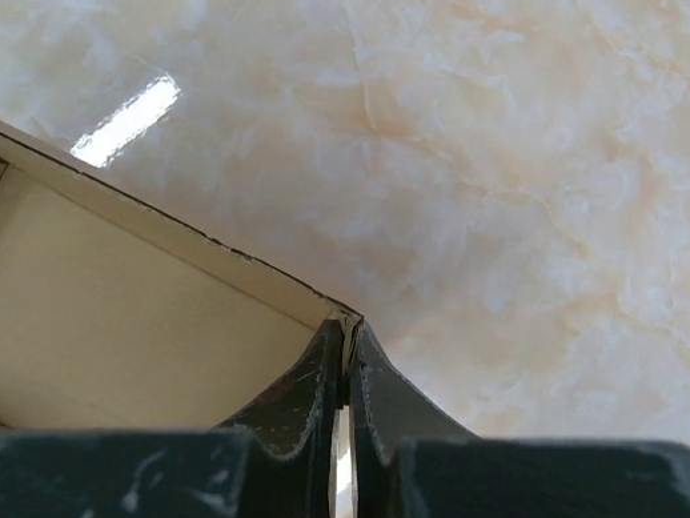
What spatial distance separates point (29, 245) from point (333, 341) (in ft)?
0.783

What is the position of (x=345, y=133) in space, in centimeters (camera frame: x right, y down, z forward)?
(0.0, -6.8, 28.5)

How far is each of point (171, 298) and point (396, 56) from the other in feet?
0.592

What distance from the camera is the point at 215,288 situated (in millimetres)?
285

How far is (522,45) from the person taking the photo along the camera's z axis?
282 mm

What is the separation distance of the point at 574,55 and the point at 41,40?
11.61 inches

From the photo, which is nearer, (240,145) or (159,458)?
(159,458)

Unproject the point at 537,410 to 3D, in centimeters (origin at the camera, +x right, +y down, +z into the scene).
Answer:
(10.5, 8.3, 28.0)

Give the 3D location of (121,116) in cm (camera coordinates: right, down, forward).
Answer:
(-12.3, -7.9, 29.0)

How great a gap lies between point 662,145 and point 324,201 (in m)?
0.187

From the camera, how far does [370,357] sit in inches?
4.38

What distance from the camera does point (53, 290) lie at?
0.289 m

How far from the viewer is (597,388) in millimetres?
279

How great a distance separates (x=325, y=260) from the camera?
0.285m

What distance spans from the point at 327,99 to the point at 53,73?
153 mm

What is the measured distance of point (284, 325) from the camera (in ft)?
0.933

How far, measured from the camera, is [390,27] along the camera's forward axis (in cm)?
28.5

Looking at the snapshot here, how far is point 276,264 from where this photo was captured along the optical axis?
0.938 ft

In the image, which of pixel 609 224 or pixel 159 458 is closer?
pixel 159 458

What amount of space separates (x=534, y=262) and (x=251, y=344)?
160 millimetres
